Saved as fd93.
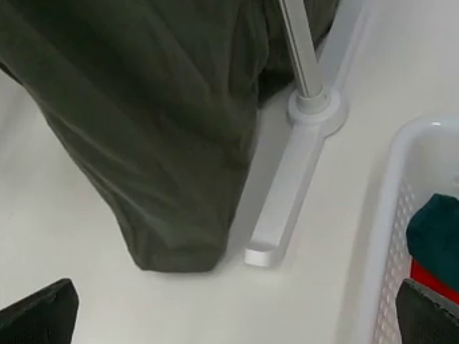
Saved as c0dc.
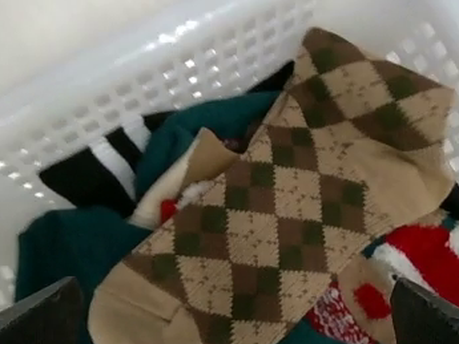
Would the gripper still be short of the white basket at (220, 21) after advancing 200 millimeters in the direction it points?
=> no
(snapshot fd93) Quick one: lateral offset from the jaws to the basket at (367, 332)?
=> right by 83 millimeters
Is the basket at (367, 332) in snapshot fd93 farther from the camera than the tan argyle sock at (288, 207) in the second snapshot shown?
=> yes
